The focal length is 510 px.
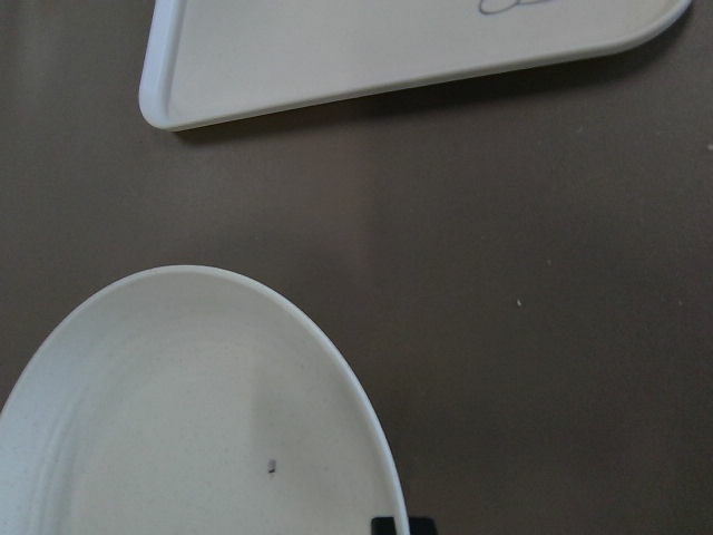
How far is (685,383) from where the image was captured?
17.7 cm

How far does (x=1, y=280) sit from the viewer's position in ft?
1.273

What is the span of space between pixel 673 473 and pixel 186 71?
33.3 centimetres

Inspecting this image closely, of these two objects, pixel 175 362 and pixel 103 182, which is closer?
pixel 175 362

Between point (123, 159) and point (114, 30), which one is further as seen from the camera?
point (114, 30)

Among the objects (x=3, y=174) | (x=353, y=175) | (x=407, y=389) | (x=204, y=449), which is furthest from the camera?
(x=3, y=174)

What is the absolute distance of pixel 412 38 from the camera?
0.842 ft

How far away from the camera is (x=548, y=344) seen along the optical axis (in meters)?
0.200

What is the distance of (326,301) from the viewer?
25.0cm

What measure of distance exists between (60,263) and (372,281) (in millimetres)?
243

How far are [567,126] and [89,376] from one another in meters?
0.218

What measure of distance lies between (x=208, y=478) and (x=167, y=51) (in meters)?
0.278

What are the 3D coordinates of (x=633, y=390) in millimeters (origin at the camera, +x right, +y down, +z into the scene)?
(98, 44, 183)

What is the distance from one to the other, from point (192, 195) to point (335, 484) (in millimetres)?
204

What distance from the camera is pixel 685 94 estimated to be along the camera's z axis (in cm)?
19.5

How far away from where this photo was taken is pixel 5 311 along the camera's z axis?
377mm

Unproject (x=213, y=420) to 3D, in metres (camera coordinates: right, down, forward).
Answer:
(-0.053, 0.057, 0.189)

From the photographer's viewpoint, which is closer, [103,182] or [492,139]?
[492,139]

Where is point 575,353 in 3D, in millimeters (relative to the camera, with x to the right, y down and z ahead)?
(82, 33, 195)

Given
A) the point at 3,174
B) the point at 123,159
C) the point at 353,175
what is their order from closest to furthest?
the point at 353,175, the point at 123,159, the point at 3,174

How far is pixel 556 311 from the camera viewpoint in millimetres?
201

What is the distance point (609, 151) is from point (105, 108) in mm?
334

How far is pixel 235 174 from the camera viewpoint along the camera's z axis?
11.68 inches
